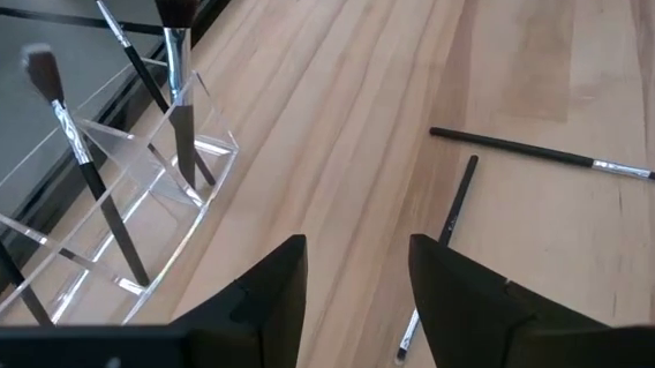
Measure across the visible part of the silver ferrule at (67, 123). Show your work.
True size ≈ 4.0 cm
Opposite edges: (56, 99), (86, 163)
Size in pixels = √((86 - 56)² + (163 - 99)²) = 71 px
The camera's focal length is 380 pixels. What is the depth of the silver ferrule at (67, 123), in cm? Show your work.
Depth = focal length · true size / size in pixels = 380 · 4.0 / 71 = 21.4 cm
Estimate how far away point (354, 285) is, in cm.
22.3
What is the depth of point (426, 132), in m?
0.274
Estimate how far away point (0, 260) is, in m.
0.197
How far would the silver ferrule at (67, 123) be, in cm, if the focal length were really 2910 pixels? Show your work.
Depth = focal length · true size / size in pixels = 2910 · 4.0 / 71 = 163.9 cm
